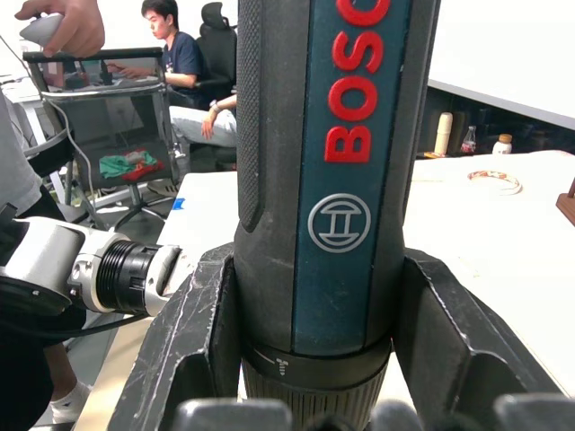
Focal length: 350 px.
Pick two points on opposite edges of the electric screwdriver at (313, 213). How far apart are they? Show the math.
True span ~ 3.2 cm
Opposite edges: (240, 212), (402, 215)
Apparent span = sqrt((402 - 240)**2 + (215 - 212)**2) = 162 px
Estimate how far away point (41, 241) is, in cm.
26.7
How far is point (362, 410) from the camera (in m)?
0.09
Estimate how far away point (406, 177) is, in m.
0.07
